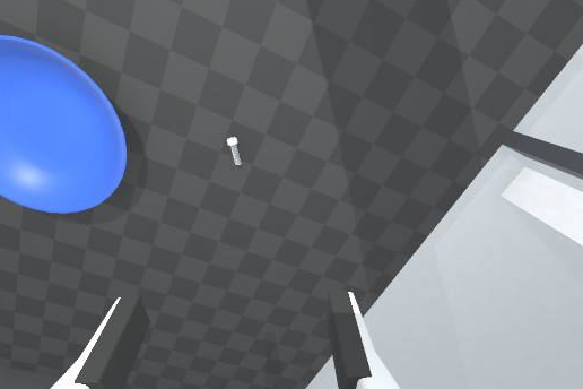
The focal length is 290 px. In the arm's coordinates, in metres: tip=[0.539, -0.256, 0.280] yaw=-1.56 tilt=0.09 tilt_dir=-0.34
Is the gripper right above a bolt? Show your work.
Bolt: pixel (234, 149)
Going straight down, the gripper lands at: (254, 145)
Offset right in the picture: about -0.024 m
Offset up in the picture: about -0.002 m
Picture right, in the arm's axes = (cos(yaw), sin(yaw)) = (cos(-1.56), sin(-1.56)) = (0.011, -1.000)
Picture up, in the arm's axes = (-sin(yaw), cos(yaw)) = (1.000, 0.011)
Move = offset right * picture right + offset up * picture up = -0.024 * (0.011, -1.000) + (-0.002) * (1.000, 0.011) = (-0.002, 0.024) m
New position = tip + move = (0.539, -0.256) + (-0.002, 0.024) = (0.537, -0.232) m
Length of the move = sqrt((-0.002)^2 + 0.024^2) = 0.024 m
Lined up (within 0.02 m)? 0.024 >= 0.02, so no
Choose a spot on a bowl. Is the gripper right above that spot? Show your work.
Bowl: pixel (28, 123)
Going straight down, the gripper lands at: (254, 145)
Offset right in the picture: about -0.261 m
Offset up in the picture: about 0.039 m
Picture right, in the arm's axes = (cos(yaw), sin(yaw)) = (cos(-1.56), sin(-1.56)) = (0.011, -1.000)
Picture up, in the arm's axes = (-sin(yaw), cos(yaw)) = (1.000, 0.011)
Move = offset right * picture right + offset up * picture up = -0.261 * (0.011, -1.000) + 0.039 * (1.000, 0.011) = (0.036, 0.261) m
New position = tip + move = (0.539, -0.256) + (0.036, 0.261) = (0.575, 0.005) m
Length of the move = sqrt(0.036^2 + 0.261^2) = 0.263 m
Lined up (within 0.02 m)? 0.263 >= 0.02, so no
